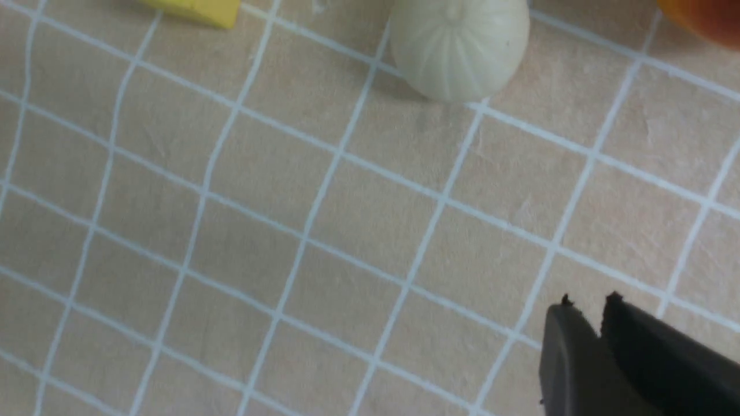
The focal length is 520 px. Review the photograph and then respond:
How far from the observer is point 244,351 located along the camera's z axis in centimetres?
25.7

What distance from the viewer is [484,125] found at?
227 mm

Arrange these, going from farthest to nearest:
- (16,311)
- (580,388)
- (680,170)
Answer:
(16,311) → (680,170) → (580,388)

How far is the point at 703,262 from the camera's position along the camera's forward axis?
0.216 m

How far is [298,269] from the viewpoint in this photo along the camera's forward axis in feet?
0.812

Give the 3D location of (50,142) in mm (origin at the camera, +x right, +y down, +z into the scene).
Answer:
(-166, -38, 264)

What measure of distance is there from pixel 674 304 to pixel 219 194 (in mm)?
207

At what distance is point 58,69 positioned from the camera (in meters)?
0.260

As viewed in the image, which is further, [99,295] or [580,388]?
[99,295]

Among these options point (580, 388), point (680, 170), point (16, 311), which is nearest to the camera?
point (580, 388)

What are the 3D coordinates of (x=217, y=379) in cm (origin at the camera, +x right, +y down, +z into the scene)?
(-8.1, 8.1, 26.1)

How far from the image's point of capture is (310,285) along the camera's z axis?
0.247 metres

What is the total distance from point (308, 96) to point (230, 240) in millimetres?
78

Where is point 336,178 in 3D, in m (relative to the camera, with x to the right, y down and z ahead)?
(-0.021, -0.018, 0.240)

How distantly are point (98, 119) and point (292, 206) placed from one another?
107 millimetres

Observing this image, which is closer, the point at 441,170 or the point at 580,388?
the point at 580,388

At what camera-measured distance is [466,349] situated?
0.237 metres

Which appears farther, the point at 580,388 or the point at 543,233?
the point at 543,233

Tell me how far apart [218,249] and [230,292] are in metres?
0.022

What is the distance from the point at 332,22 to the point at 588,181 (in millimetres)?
131

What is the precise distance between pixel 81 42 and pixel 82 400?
0.183 meters

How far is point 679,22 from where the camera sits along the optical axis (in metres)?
0.178

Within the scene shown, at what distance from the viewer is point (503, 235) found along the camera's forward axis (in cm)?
22.9
